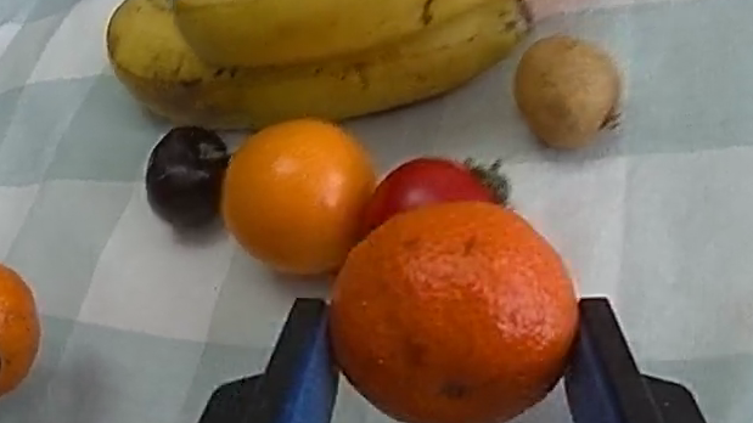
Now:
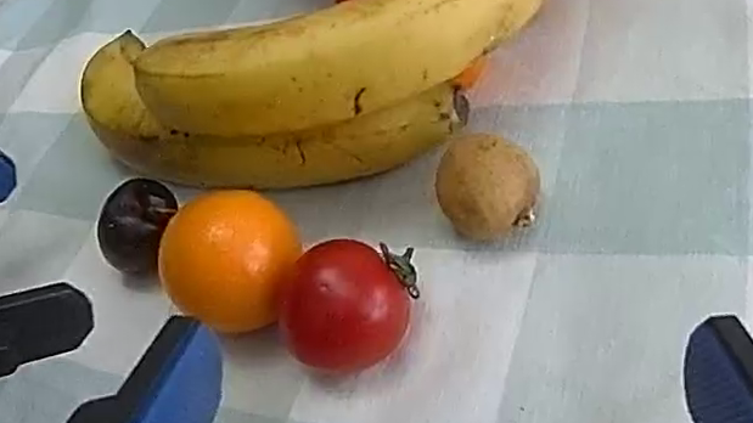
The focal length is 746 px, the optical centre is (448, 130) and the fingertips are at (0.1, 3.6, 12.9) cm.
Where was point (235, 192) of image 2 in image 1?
[299, 122]
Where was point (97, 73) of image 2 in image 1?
[125, 24]
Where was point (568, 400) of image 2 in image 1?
[687, 301]
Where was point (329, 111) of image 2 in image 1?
[396, 23]
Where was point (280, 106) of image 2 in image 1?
[343, 23]
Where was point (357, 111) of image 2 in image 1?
[425, 21]
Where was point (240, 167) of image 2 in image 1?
[294, 101]
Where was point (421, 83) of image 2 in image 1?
out of view
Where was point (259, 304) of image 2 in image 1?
[340, 237]
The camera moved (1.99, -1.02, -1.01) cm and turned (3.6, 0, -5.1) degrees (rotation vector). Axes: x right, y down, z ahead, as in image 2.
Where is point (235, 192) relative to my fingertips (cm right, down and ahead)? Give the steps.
In image 1: (299, 122)
Lens distortion: too large to triangulate
Depth by eye ≈ 18.7 cm
Right of the camera ≈ -5.5 cm
Down from the camera ≈ 1.6 cm
From the fingertips = (right, down, depth) − fingertips = (-5.5, 1.6, 18.7) − (0.1, 3.6, 12.9) = (-5.6, -2.0, 5.8) cm
Between the fingers? no
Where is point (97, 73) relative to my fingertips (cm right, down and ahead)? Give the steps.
In image 1: (125, 24)
Lens distortion: too large to triangulate
Depth by eye ≈ 25.6 cm
Right of the camera ≈ -13.1 cm
Down from the camera ≈ -2.1 cm
From the fingertips = (right, down, depth) − fingertips = (-13.1, -2.1, 25.6) − (0.1, 3.6, 12.9) = (-13.2, -5.7, 12.7) cm
Between the fingers? no
